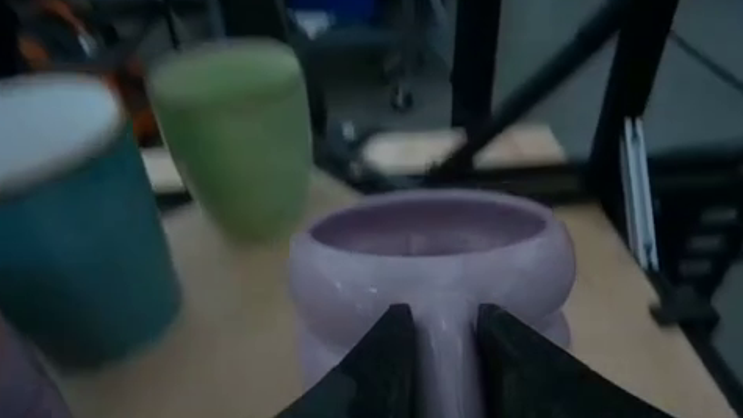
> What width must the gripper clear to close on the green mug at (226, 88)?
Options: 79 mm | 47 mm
79 mm
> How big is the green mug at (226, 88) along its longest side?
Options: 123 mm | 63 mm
123 mm
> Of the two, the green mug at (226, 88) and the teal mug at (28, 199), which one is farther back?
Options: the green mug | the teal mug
the green mug
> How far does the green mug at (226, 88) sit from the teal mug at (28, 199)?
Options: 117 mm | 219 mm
117 mm
